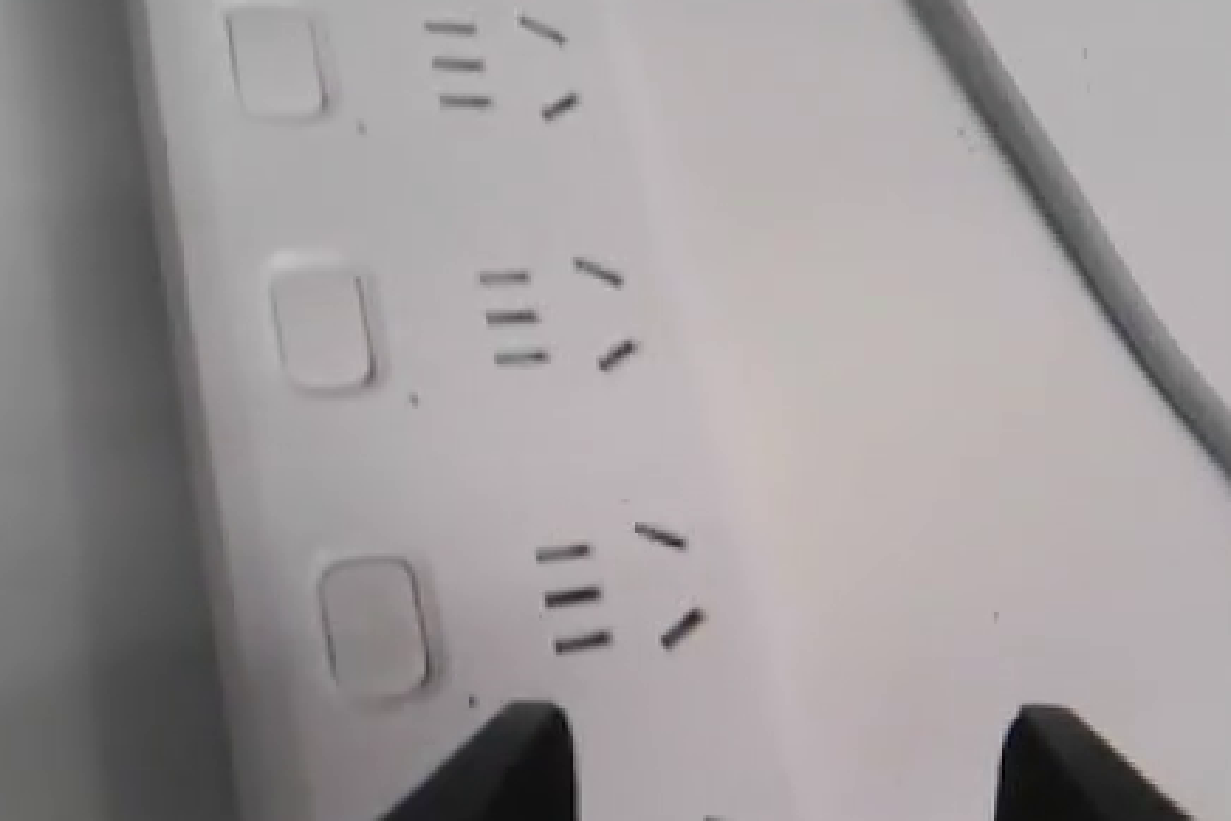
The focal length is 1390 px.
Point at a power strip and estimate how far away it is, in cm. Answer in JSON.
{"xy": [464, 500], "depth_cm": 18.6}
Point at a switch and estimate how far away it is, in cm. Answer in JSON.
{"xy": [368, 593], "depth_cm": 17.7}
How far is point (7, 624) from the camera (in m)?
0.185
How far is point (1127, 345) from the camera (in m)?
0.285
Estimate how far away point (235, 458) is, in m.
0.177
